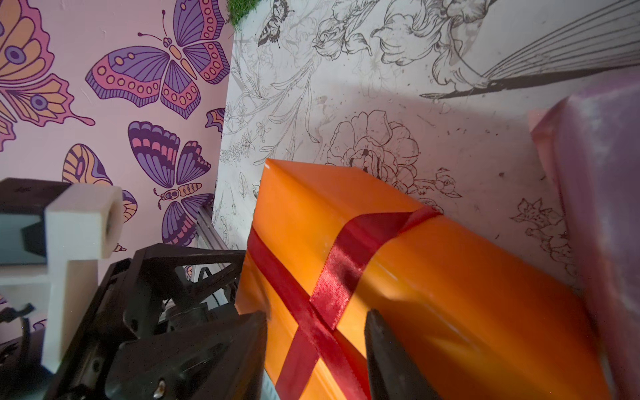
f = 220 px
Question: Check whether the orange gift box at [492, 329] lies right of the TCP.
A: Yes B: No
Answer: A

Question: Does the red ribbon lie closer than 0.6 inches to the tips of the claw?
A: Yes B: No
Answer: B

